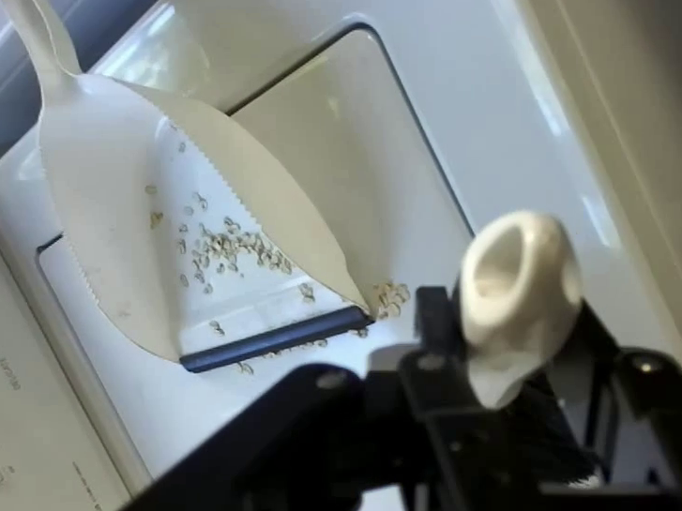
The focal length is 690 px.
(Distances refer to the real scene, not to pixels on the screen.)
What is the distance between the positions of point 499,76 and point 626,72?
0.379 ft

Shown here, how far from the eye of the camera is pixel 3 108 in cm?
72.0

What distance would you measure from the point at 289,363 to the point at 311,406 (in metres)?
0.383

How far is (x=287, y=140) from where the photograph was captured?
438 mm

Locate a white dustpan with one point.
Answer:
(94, 172)

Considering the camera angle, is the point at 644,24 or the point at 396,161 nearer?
the point at 396,161

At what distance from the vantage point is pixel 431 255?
399 millimetres

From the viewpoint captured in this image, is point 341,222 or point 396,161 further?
point 341,222

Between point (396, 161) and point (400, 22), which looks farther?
point (396, 161)

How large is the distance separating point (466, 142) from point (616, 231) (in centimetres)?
8.9

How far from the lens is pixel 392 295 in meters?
0.421

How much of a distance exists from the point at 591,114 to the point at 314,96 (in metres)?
0.164

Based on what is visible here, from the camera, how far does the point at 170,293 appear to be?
0.537 meters

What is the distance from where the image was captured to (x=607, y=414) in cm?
13.1

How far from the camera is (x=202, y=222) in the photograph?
1.639 ft

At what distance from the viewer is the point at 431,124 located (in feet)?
1.224

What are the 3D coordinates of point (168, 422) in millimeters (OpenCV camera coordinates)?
(-151, 147, 611)

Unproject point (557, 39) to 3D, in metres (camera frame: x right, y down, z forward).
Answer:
(0.106, -0.106, 0.333)
